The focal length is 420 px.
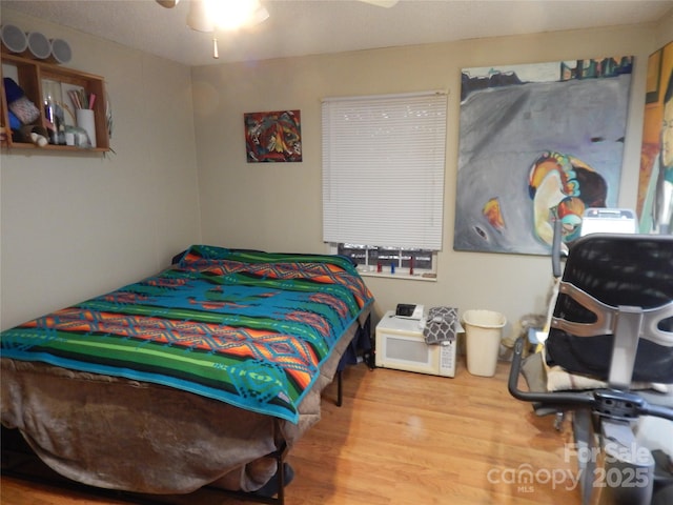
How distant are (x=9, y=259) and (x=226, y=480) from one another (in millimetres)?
1725

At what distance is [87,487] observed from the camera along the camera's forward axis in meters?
1.97

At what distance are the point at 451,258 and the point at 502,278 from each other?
1.32 ft

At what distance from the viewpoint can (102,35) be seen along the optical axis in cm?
277

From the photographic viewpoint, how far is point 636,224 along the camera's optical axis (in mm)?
2342

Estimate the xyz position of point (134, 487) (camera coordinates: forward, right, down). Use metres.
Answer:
(1.82, -0.88, 1.02)

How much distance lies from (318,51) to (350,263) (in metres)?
1.66

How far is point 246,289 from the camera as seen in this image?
283cm

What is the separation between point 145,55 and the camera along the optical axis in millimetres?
3184

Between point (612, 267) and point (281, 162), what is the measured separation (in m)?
2.76

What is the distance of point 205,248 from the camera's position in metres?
3.46

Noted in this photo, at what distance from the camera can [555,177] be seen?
292 cm

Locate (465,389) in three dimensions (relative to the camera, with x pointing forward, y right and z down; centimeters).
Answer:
(288, 89, 94)

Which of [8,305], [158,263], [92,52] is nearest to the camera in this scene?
[8,305]

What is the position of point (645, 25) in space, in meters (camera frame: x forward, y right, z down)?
(2.64, 1.94, -1.43)

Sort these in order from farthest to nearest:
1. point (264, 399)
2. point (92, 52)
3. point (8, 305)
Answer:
1. point (92, 52)
2. point (8, 305)
3. point (264, 399)

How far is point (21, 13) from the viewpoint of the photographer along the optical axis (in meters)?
2.36

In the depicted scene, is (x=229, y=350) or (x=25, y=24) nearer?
(x=229, y=350)

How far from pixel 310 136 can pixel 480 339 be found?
2.07m

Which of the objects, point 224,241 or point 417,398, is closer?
point 417,398

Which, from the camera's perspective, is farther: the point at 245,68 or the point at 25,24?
the point at 245,68

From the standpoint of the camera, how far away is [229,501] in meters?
1.93

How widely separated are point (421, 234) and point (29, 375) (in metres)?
2.62
